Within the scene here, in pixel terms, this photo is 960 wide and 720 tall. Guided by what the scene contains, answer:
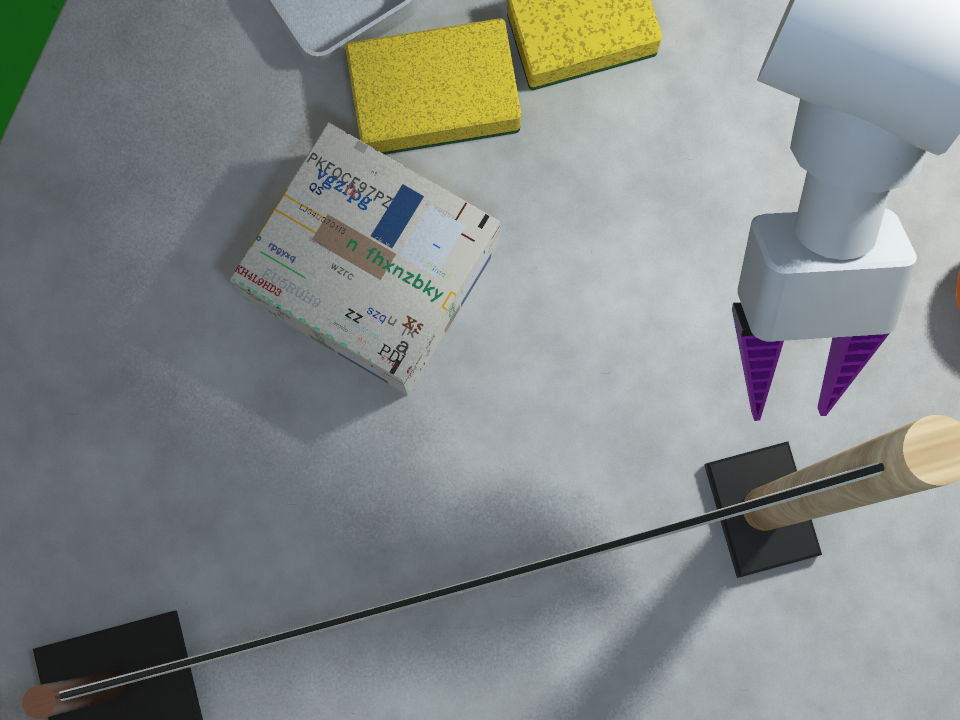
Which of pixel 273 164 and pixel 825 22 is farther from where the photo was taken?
pixel 273 164

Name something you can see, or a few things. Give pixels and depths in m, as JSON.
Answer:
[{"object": "box", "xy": [367, 258], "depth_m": 1.068}]

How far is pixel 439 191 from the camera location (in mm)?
1075

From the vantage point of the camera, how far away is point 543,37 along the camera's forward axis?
1.125 m

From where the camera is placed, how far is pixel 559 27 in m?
1.126

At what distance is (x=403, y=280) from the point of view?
3.496ft

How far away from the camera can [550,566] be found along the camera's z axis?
90.5 centimetres

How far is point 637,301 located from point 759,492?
17.3 cm

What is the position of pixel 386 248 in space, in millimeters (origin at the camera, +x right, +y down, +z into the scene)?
(-62, -74, 1069)

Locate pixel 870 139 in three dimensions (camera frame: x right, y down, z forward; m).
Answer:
(0.186, -0.105, 0.765)

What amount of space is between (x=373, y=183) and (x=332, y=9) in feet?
0.545

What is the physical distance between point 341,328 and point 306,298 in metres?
0.031

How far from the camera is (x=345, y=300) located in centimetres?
106.4

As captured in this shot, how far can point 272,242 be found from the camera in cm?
107.0

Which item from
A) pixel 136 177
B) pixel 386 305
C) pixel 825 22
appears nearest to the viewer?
pixel 825 22

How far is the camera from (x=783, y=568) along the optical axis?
43.56 inches

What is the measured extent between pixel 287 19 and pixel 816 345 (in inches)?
17.25

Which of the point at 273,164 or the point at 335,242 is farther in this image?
the point at 273,164
